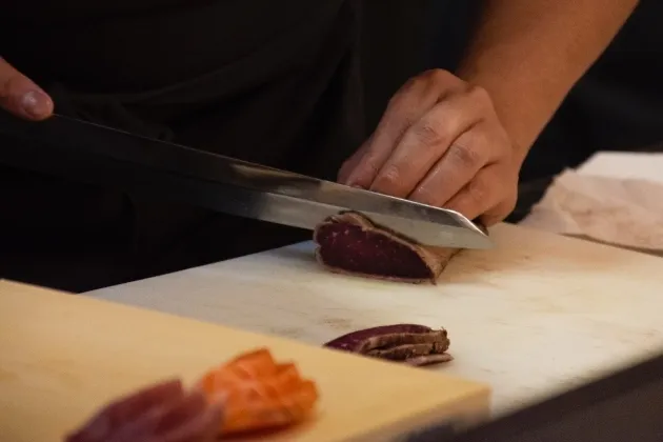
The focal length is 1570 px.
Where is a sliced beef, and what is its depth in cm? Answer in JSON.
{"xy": [377, 250], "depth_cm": 86.9}
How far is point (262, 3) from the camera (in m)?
0.977
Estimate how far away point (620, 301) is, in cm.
83.2
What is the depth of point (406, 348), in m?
0.731
